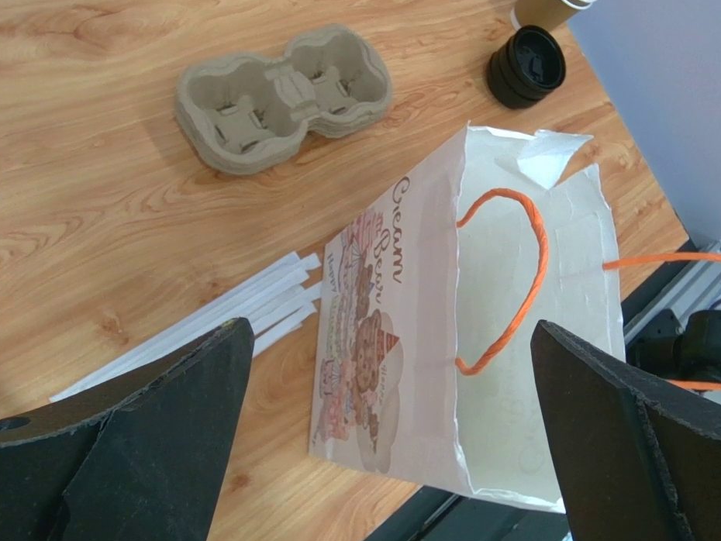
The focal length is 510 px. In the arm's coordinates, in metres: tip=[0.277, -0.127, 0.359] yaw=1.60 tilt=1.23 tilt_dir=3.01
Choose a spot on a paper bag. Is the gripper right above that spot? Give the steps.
Paper bag: at (426, 283)
Spot straight below the gripper: (230, 399)
Gap right in the image ≈ 0.075 m
Gap up in the image ≈ 0.057 m
Image right, in the arm's axes = (cos(yaw), sin(yaw)) = (cos(1.60), sin(1.60)) = (-0.029, 1.000)
Image up, in the arm's axes = (-sin(yaw), cos(yaw)) = (-1.000, -0.029)
Move = gap right × image right + gap up × image up = 0.075 × (-0.029, 1.000) + 0.057 × (-1.000, -0.029) = (-0.059, 0.073) m
Goal = tip + move = (0.277, -0.127) + (-0.059, 0.073) = (0.218, -0.054) m
Length of the move = √((-0.059)² + 0.073²) = 0.094 m
Lined up (within 0.02 m)? 0.094 ≥ 0.02, so no
